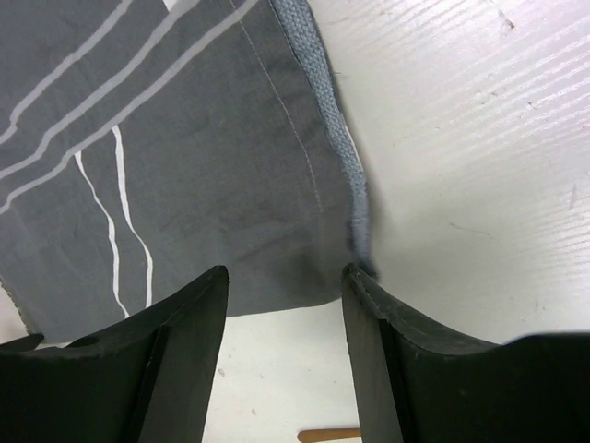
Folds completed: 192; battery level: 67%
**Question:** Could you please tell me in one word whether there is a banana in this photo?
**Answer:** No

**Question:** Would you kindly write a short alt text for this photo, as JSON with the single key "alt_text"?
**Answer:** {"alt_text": "Two black gripper fingers near the edge of a dark grey item with pale stripes on a scuffed, light surface"}

**Question:** From the camera, how far is the table seen at 461,138?
**Answer:** 6.7 inches

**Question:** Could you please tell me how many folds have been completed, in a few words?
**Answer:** 192 folds

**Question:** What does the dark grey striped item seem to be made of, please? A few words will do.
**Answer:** Some kind of fabric

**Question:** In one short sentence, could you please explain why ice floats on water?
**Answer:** Ice floats because it is less dense than liquid water.

**Question:** What distance separates the point seen at 203,157 from the camera?
**Answer:** 9.6 inches

